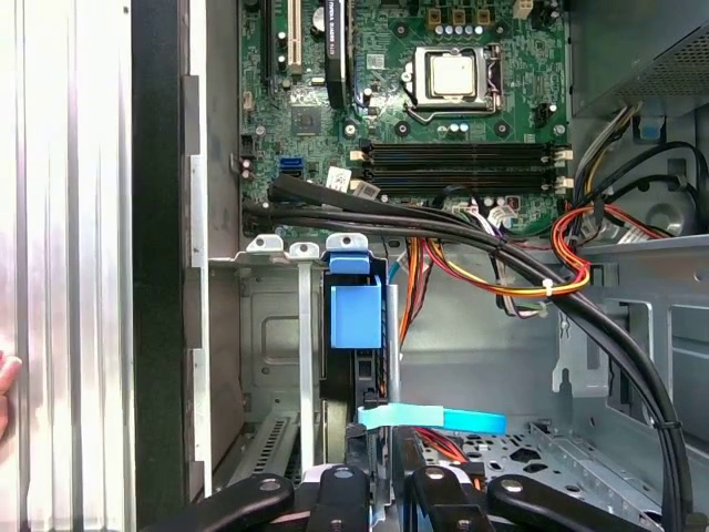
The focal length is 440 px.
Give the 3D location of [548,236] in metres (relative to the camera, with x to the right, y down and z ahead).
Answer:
(0.147, -0.026, 0.331)

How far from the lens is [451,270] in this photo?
10.28 inches

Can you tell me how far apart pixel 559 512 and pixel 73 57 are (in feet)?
1.375

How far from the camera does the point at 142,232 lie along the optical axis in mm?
164

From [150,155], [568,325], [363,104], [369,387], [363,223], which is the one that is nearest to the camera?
[150,155]

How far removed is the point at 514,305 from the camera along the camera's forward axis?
28.8cm

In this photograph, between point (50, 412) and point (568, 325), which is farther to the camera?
point (50, 412)

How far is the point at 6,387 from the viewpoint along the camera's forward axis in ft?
1.067

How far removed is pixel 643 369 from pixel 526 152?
174 mm

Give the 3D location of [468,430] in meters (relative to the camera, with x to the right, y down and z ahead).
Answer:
(0.046, 0.064, 0.176)

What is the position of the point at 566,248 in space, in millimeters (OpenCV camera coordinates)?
(139, -15, 286)

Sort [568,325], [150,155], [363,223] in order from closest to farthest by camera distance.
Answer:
[150,155]
[363,223]
[568,325]

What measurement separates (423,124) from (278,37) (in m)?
0.125

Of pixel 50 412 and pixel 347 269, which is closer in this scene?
pixel 347 269

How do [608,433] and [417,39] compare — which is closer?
[608,433]

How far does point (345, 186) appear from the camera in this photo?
256mm

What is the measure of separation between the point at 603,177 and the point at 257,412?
1.051 feet

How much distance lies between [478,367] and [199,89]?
0.274 meters

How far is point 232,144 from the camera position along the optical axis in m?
0.302

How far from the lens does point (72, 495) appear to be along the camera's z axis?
1.105 ft

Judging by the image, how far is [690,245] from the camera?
207 millimetres

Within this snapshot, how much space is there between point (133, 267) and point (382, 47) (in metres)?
0.256

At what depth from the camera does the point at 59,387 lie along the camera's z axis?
0.335 m
